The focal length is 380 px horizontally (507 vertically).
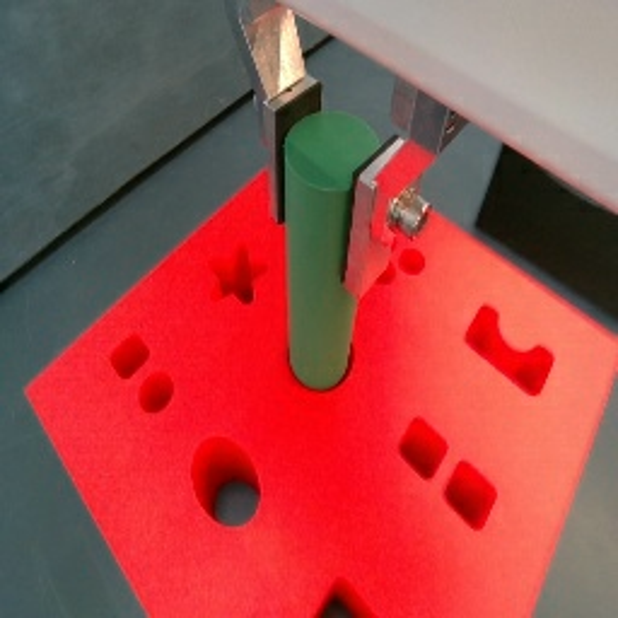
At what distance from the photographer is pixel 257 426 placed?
18.4 cm

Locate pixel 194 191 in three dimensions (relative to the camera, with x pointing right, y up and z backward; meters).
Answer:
(-0.098, 0.082, -0.343)

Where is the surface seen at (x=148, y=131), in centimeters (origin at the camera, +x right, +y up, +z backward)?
(-14.3, 12.7, -35.2)

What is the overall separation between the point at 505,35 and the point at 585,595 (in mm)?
219

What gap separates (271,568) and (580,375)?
16.9 cm

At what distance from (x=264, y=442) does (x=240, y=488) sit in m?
0.05

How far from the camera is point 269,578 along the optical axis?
155 millimetres

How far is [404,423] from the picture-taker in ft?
0.60

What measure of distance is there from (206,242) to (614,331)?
28.3 cm

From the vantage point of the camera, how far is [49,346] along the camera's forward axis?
26.9 cm

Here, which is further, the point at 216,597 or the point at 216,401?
the point at 216,401

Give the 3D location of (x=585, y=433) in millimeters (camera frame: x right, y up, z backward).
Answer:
(135, -43, -178)

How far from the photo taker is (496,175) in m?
0.28

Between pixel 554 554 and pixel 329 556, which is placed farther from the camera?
pixel 554 554

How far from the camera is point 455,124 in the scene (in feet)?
0.33

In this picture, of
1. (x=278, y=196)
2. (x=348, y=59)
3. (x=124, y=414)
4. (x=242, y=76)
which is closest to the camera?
(x=278, y=196)

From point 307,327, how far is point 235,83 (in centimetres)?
30.8

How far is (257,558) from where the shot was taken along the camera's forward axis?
0.16 m

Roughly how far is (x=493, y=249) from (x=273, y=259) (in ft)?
0.61

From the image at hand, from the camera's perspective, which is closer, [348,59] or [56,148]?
[56,148]

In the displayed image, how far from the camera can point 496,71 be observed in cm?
6.3

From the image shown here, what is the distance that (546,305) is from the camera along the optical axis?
21.2cm

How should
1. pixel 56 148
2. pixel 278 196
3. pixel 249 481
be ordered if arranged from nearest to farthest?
pixel 278 196
pixel 249 481
pixel 56 148
